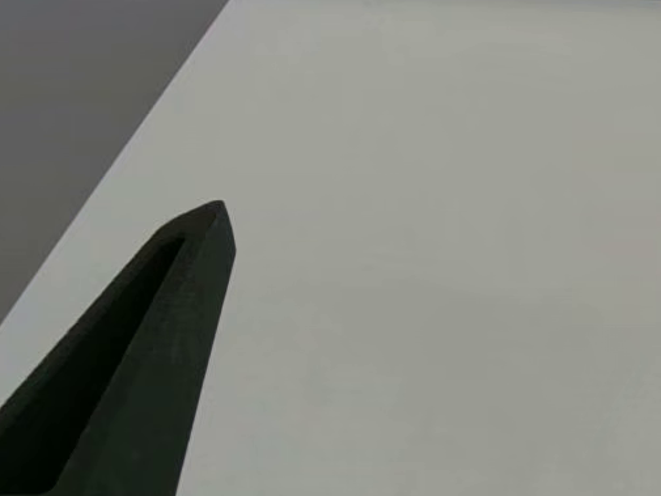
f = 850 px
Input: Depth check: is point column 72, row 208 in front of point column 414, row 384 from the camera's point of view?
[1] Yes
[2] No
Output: 2
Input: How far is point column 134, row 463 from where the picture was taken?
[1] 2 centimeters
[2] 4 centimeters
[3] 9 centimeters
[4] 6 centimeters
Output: 3
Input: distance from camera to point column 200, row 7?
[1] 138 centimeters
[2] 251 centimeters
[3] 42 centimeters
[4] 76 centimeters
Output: 4
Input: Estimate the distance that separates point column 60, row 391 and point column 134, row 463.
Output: 1 centimeter
